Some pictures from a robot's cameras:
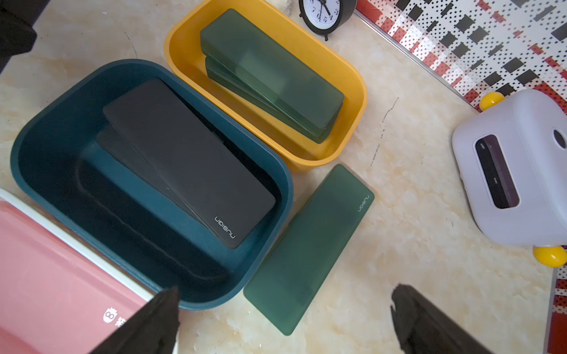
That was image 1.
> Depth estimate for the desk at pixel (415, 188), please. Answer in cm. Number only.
36.7
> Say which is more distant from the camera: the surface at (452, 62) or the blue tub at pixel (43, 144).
surface at (452, 62)
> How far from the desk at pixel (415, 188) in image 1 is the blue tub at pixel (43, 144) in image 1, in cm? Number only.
47.4
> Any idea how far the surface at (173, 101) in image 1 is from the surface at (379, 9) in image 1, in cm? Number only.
45.9
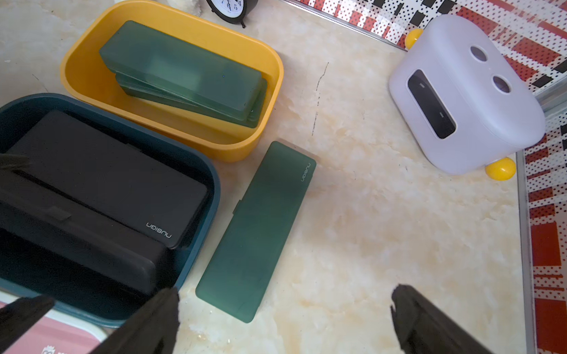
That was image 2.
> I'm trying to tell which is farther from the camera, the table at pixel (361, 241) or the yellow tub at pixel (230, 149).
table
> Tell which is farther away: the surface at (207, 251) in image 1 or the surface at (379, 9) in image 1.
surface at (379, 9) in image 1
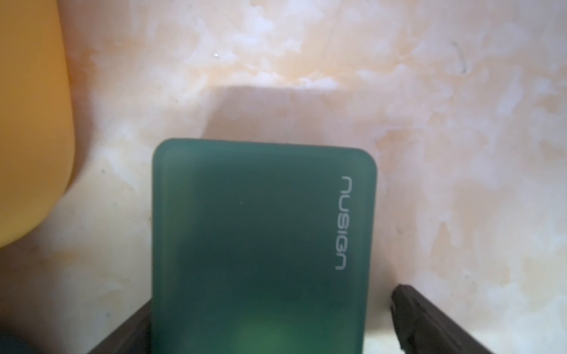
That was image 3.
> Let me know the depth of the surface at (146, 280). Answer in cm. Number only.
9.7
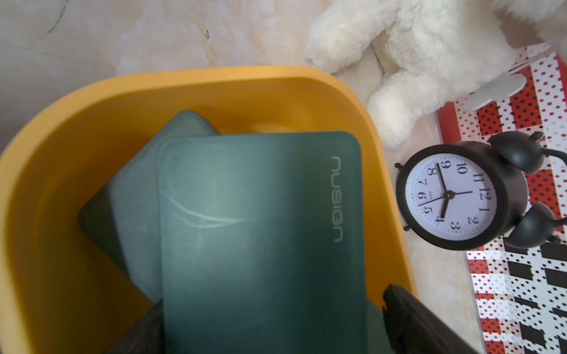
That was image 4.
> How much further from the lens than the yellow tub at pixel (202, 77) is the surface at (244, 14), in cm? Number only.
8.0
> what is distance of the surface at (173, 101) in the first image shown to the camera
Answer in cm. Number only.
26.0
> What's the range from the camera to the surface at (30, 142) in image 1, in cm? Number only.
21.7
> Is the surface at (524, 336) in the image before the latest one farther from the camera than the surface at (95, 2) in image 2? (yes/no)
no
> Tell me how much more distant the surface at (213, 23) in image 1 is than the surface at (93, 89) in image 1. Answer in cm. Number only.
5.6
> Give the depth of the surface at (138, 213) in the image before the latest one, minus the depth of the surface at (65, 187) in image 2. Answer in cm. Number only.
-13.8
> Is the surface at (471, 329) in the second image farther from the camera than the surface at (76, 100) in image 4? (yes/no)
yes
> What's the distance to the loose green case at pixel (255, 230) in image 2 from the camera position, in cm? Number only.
27.6
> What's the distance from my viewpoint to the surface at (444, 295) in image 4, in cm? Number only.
26.7
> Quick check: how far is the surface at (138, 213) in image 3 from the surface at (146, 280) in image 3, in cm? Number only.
2.7
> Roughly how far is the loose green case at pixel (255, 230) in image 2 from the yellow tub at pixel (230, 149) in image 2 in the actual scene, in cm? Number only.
9.4
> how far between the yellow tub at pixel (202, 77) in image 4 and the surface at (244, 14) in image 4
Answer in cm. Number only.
11.2
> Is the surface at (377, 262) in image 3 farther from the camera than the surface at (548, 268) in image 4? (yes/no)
no
